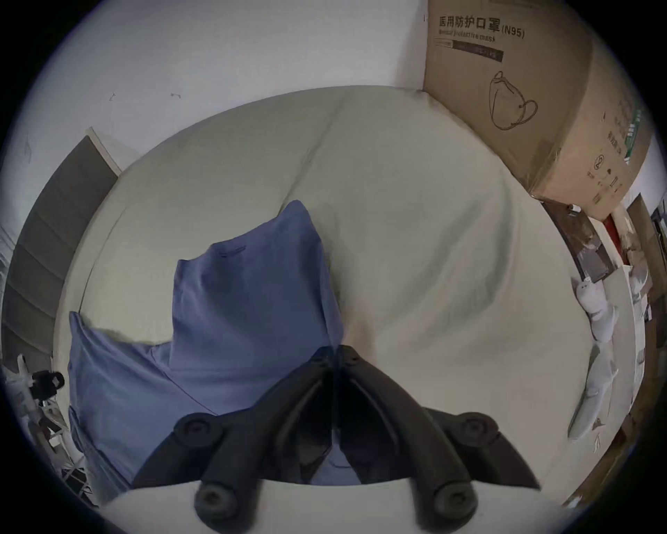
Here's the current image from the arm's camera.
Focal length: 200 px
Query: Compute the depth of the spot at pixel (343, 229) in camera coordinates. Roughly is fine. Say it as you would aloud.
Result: One hundred eighty-seven millimetres.
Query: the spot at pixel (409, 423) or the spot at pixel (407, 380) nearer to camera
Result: The spot at pixel (409, 423).
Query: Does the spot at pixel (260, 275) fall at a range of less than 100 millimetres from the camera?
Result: No.
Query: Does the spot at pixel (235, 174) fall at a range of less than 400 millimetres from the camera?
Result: Yes.
